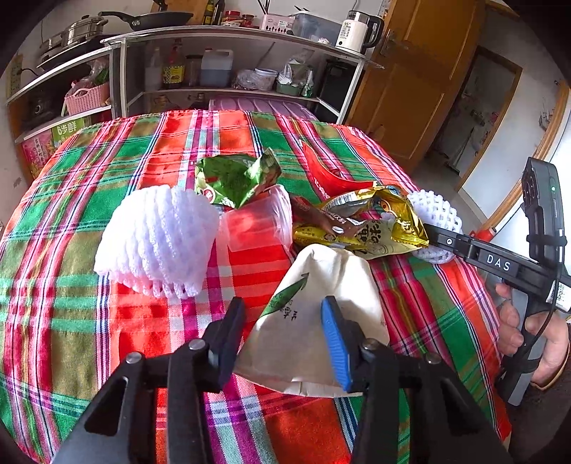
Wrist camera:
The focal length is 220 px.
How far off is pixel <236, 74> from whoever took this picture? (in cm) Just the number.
87.3
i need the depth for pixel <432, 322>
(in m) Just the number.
0.149
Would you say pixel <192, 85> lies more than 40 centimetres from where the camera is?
yes
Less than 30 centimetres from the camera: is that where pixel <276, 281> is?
yes
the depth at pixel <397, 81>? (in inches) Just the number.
33.1
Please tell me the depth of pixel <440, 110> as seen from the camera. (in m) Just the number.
1.005
